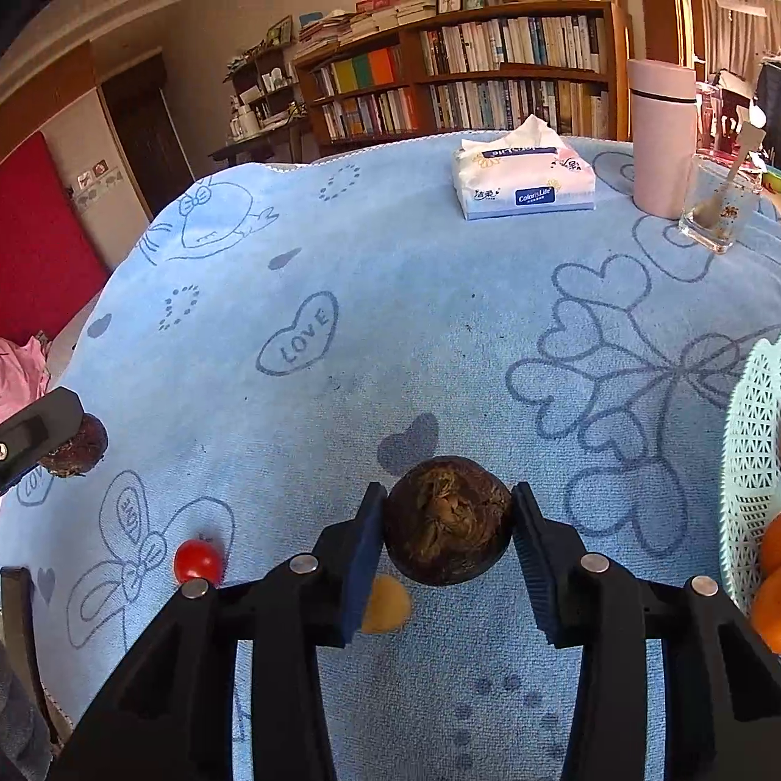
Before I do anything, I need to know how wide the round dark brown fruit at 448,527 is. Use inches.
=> approximately 1.5 in
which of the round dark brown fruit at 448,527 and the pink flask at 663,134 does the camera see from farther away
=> the pink flask
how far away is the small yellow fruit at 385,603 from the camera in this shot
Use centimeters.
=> approximately 12.9 cm
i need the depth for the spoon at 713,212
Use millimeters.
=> approximately 243 mm
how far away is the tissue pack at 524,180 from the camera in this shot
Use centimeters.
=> approximately 28.3 cm
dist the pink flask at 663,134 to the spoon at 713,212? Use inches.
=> approximately 3.3 in
